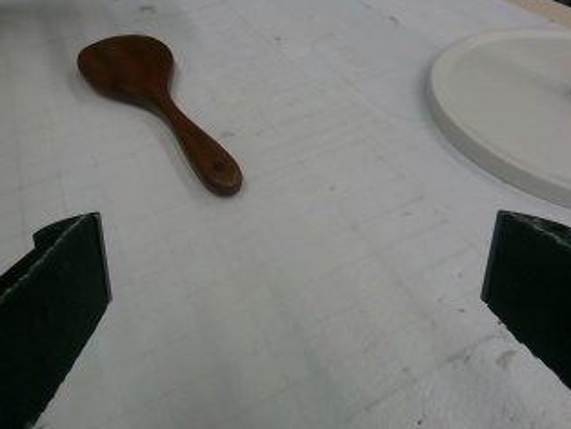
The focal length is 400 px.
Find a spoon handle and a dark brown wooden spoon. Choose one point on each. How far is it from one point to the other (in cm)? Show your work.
Spoon handle: pixel (213, 164), depth ≈ 23.3 cm
Dark brown wooden spoon: pixel (126, 62), depth ≈ 31.6 cm
Offset across the image ≈ 12.1 cm
Depth offset = 31.6 - 23.3 = 8.3 cm
Straight-line distance = sqrt(offset across the image^2 + depth offset^2) = sqrt(12.1^2 + 8.3^2) = 14.7 cm
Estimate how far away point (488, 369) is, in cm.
16.1
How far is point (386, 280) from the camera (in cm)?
19.1
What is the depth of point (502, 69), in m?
0.295
